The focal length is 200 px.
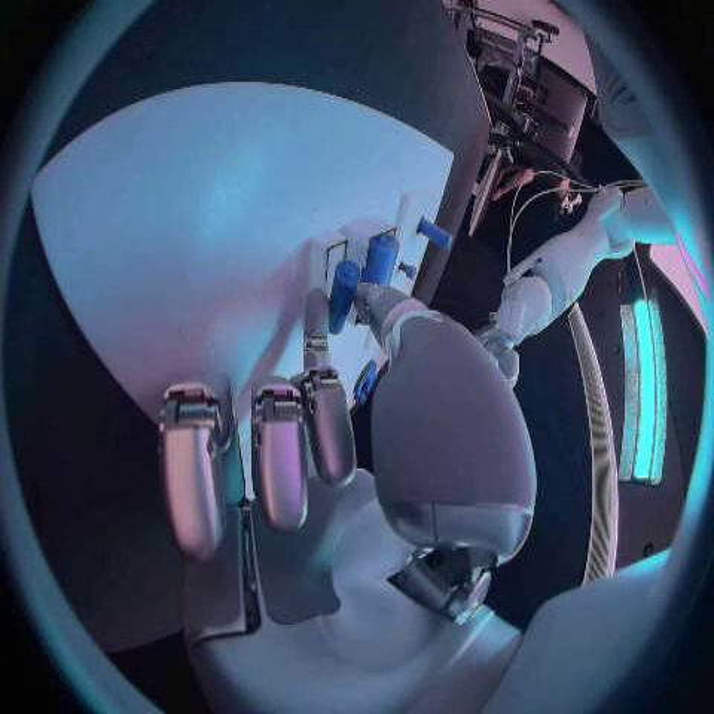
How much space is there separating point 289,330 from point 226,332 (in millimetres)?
47

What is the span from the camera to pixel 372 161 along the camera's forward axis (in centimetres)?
11.5

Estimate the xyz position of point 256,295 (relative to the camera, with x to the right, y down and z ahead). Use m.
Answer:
(-0.052, -0.026, 0.098)

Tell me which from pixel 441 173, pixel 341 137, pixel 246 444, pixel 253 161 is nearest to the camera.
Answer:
pixel 253 161

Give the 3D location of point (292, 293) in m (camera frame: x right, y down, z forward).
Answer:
(-0.038, -0.031, 0.120)

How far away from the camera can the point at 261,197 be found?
74 millimetres

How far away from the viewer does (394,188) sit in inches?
5.94

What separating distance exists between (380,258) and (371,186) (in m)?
0.046

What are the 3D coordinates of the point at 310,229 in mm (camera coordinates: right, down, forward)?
(-25, -59, 107)

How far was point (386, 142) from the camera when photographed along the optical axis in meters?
0.114

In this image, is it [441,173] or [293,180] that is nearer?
[293,180]

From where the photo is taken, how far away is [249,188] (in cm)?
6.8

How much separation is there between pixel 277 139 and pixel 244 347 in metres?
0.089

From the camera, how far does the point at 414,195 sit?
0.609 ft

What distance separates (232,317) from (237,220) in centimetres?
3.9

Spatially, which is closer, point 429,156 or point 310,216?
point 310,216

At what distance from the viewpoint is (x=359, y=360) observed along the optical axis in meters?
0.296

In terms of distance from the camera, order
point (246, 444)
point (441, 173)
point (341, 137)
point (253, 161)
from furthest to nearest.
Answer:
point (441, 173) > point (246, 444) > point (341, 137) > point (253, 161)

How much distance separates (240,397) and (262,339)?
0.118 feet

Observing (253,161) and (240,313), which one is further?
(240,313)

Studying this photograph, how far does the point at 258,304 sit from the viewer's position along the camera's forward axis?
0.334ft

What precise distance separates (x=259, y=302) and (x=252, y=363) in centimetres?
3.4

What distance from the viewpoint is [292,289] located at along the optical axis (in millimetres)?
118
